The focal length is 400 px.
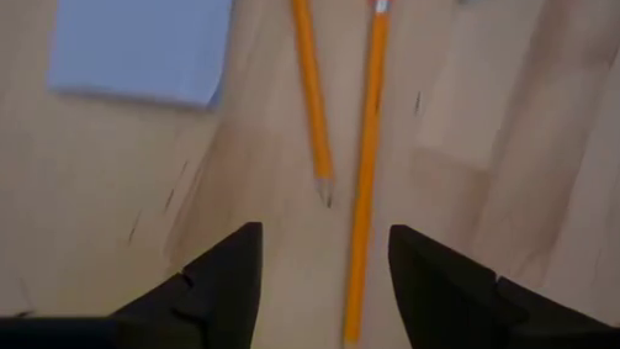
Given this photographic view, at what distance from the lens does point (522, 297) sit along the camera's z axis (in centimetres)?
6.8

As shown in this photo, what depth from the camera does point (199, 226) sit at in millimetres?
187

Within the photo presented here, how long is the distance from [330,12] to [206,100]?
2.96 inches

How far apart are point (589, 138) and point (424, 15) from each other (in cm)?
11.4

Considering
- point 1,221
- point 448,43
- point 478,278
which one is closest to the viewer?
point 478,278

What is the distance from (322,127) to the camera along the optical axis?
19.1 centimetres

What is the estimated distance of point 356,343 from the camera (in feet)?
0.649

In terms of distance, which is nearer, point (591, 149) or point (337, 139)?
point (337, 139)

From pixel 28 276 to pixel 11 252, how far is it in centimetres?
1.3

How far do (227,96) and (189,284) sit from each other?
132 mm

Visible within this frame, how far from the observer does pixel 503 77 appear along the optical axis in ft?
0.695

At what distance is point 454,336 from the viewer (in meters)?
0.074

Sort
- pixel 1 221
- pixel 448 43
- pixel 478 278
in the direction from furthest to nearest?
pixel 448 43, pixel 1 221, pixel 478 278

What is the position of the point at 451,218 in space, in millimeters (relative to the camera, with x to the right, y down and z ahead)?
(73, 23, 207)

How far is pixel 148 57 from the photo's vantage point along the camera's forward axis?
0.566 ft

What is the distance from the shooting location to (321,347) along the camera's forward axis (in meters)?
0.198

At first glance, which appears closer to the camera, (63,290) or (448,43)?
(63,290)

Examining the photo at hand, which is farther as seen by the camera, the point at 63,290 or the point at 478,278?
the point at 63,290

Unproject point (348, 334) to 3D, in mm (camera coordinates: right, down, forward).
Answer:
(18, 77, 192)

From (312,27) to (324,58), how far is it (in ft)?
0.052

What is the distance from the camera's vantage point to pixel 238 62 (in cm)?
18.8

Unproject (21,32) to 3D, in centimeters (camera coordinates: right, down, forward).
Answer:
(-12.8, -6.3, 17.2)

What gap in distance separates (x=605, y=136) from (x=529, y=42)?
68 mm
